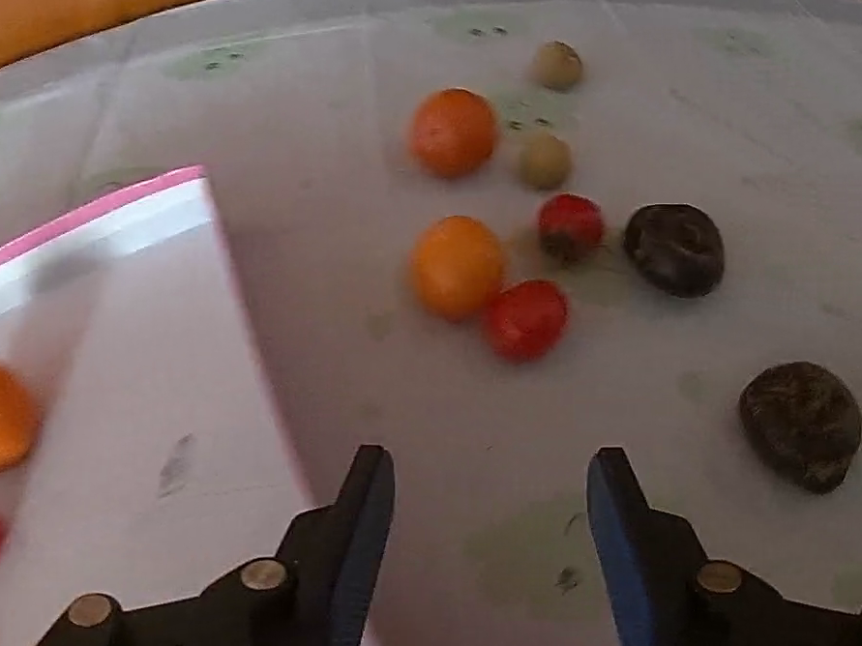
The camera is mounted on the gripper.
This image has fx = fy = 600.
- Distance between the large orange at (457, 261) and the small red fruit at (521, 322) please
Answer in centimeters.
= 3.1
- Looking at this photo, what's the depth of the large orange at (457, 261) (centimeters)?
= 20.4
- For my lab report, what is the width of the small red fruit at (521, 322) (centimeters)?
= 3.1
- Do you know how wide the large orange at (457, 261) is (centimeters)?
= 3.5
